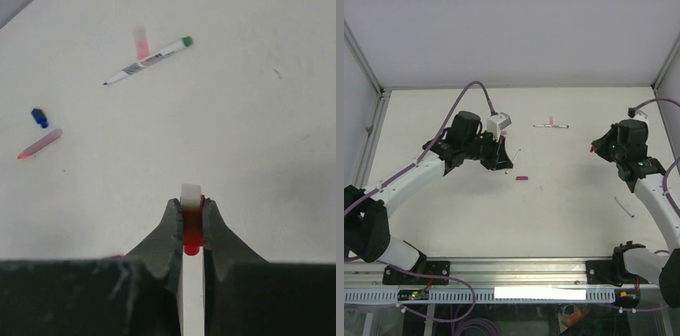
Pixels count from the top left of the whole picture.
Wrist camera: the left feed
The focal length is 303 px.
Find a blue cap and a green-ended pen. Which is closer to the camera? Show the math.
Blue cap: at (39, 117), depth: about 44.8 cm
Green-ended pen: at (146, 61), depth: about 36.0 cm
Comparison: 36.0 < 44.8
Closer: green-ended pen
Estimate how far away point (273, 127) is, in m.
0.294
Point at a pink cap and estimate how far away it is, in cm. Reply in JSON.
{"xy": [141, 43], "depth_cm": 37.3}
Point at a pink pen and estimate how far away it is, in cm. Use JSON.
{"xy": [41, 143], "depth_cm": 45.5}
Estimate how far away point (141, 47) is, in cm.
37.3
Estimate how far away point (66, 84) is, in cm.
43.7
